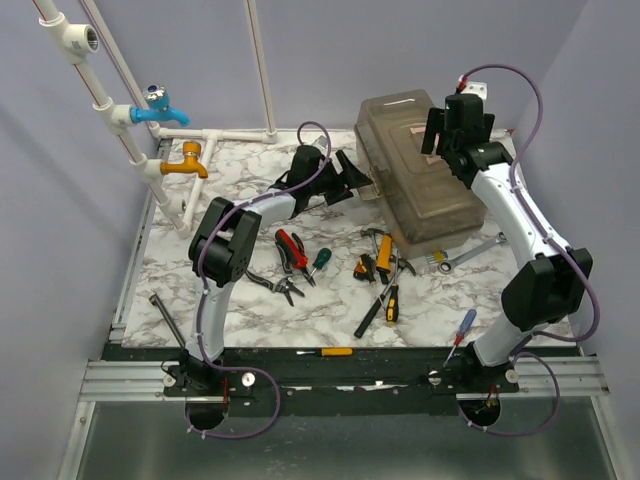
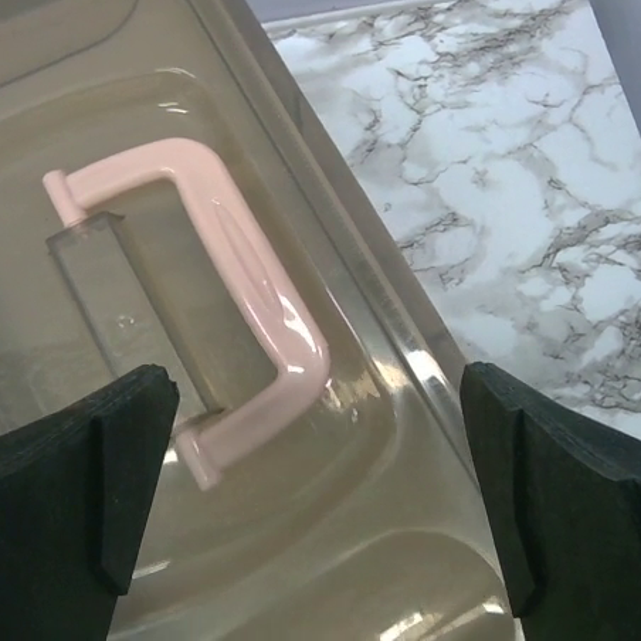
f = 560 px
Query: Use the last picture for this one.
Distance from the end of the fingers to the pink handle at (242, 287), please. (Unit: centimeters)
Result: 5.6 centimeters.
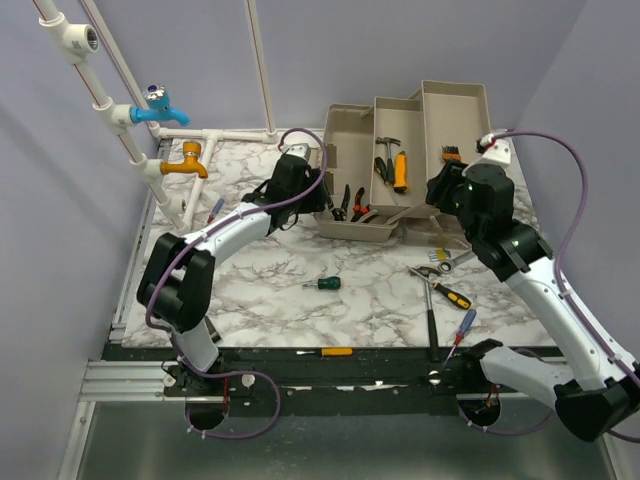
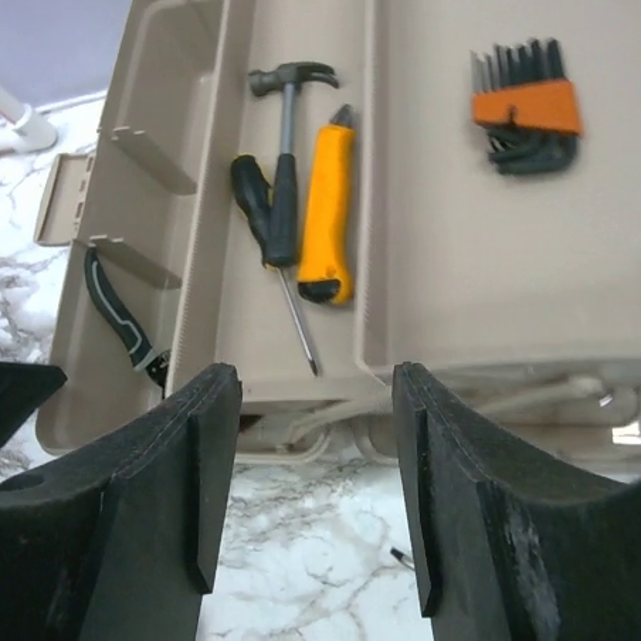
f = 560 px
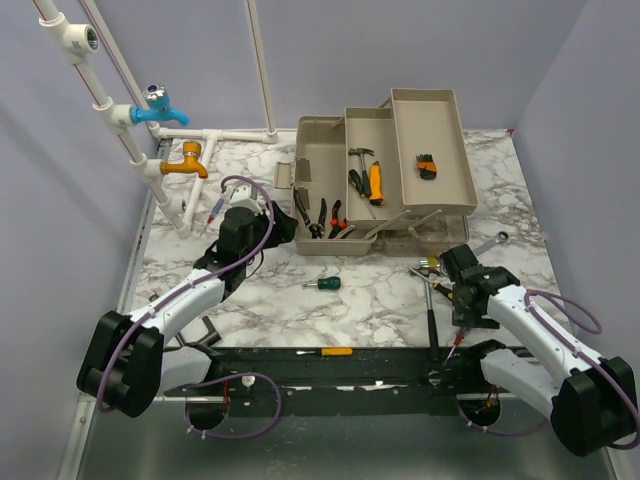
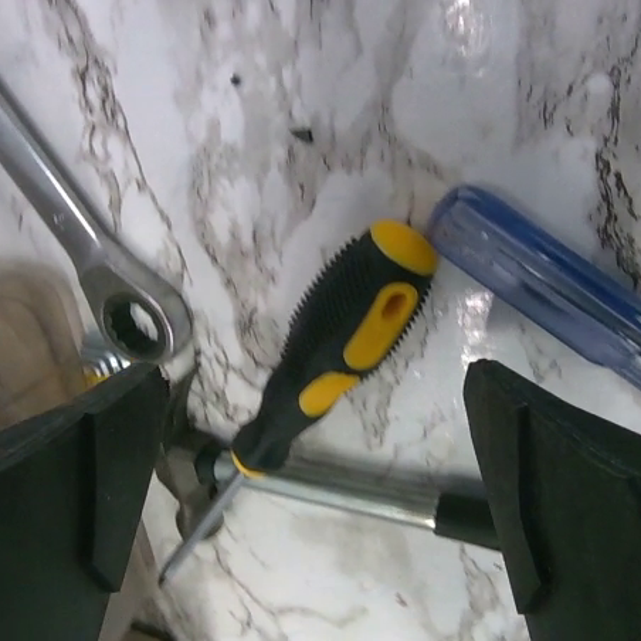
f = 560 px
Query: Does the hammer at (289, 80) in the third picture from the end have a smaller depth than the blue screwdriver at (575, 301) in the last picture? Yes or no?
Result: No.
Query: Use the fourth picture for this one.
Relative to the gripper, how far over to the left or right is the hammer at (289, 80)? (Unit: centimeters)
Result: Left 2.6 centimeters.
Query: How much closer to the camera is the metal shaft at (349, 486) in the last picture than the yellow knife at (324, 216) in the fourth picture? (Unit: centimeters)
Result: 13.8 centimeters.
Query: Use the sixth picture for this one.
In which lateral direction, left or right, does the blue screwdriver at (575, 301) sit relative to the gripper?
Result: Right.
